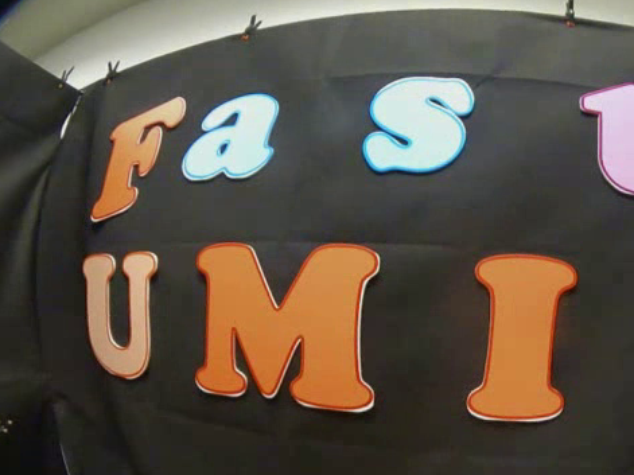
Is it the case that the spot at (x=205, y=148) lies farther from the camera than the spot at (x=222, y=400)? Yes.
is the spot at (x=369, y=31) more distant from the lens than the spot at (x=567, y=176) Yes.
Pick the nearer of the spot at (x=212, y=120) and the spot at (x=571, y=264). spot at (x=571, y=264)
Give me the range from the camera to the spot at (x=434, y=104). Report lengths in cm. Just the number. 81.5
